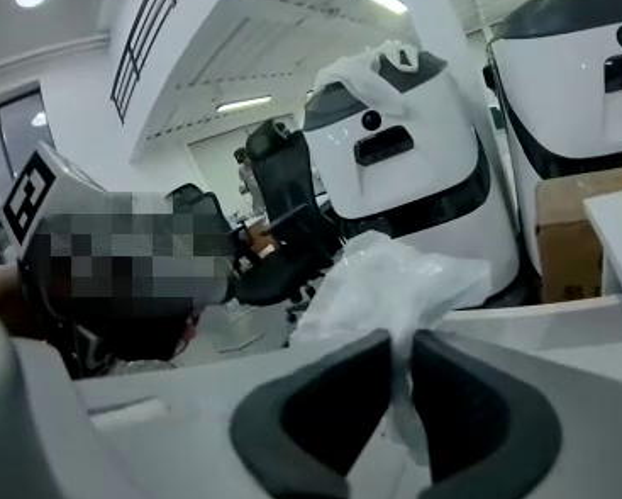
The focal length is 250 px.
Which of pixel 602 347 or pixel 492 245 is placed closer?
pixel 602 347

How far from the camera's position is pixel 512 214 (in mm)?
766

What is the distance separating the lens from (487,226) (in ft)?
2.111

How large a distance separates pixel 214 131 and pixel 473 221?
19.740 feet

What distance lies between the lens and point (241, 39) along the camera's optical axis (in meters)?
2.670

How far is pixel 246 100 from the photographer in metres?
4.480

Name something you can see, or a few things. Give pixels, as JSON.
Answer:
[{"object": "wad", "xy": [382, 279]}]

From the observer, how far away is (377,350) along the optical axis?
0.102 meters

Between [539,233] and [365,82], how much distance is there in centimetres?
52.6

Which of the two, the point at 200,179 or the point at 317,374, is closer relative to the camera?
the point at 317,374

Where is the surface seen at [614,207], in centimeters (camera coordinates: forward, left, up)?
(12.3, -26.9, 2.6)

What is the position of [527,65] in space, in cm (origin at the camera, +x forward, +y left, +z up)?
(33.7, -46.3, 41.6)

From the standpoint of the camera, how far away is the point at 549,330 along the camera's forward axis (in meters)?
0.225

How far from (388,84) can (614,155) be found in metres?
0.579

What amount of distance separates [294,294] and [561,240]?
3.566ft

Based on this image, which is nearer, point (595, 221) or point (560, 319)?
point (595, 221)

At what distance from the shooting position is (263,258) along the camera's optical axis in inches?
64.43

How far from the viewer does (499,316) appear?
0.263m
